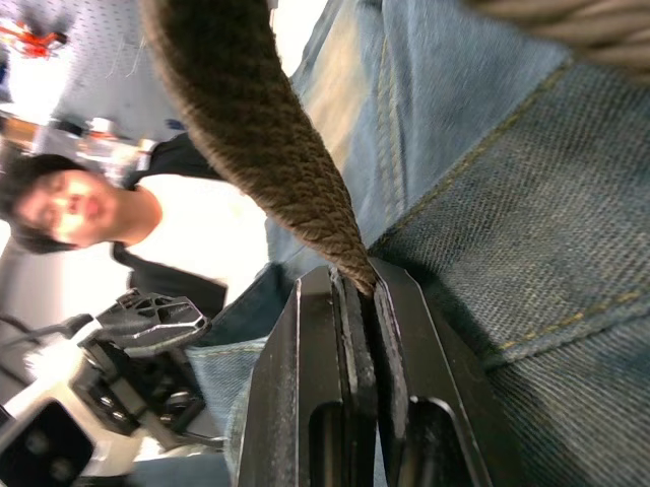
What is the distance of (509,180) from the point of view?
0.079 m

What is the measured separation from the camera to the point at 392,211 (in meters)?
0.125

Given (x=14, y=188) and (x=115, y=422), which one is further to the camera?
(x=14, y=188)

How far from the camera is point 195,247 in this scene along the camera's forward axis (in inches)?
35.05

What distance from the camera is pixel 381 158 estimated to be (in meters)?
0.139

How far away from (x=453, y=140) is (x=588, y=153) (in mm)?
42

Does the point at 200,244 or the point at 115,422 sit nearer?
the point at 115,422

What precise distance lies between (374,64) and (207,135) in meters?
0.131

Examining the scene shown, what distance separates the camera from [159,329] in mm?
201

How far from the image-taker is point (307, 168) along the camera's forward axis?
0.210 feet

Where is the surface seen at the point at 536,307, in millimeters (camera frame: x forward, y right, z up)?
(73, 40, -13)

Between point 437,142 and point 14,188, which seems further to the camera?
point 14,188

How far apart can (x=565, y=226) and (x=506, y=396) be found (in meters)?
0.035

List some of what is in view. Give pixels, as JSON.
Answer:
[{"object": "braided strap", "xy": [274, 131]}]

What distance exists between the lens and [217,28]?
5.9 cm

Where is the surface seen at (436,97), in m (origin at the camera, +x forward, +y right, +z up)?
(0.117, 0.034, 0.042)

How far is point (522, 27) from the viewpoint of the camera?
2.77 inches
